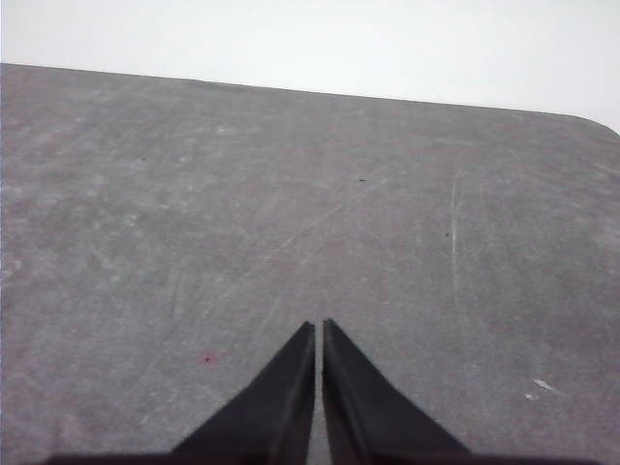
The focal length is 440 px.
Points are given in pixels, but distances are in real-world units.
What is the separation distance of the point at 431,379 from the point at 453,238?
156 millimetres

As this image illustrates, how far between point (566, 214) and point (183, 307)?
363 mm

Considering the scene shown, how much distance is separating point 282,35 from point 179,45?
158 mm

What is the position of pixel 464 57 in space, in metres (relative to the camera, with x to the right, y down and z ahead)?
(0.215, -0.256, 0.649)

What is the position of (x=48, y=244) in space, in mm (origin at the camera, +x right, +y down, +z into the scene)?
(-200, 10, 327)

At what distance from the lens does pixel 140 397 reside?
9.01 inches

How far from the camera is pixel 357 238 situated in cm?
36.6

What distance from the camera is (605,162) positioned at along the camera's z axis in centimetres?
54.5

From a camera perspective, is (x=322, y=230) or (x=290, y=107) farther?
(x=290, y=107)

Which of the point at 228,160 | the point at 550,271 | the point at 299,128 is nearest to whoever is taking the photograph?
the point at 550,271

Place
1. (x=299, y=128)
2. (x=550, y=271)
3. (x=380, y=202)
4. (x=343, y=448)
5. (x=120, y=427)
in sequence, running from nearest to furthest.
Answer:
(x=343, y=448)
(x=120, y=427)
(x=550, y=271)
(x=380, y=202)
(x=299, y=128)

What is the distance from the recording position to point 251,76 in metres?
0.685

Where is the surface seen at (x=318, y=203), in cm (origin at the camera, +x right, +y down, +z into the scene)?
(0.0, -2.6, 40.9)

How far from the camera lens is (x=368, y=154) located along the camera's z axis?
511 millimetres

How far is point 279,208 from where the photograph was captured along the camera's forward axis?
395 millimetres

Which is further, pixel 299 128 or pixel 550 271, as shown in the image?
pixel 299 128

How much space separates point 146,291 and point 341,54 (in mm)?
497

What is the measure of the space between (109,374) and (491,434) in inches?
8.05

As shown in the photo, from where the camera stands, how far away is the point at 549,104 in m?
0.679

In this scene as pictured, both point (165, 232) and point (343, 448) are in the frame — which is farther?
point (165, 232)

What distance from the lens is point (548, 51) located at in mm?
637

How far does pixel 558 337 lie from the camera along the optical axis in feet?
0.946

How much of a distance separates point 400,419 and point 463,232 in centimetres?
33.2
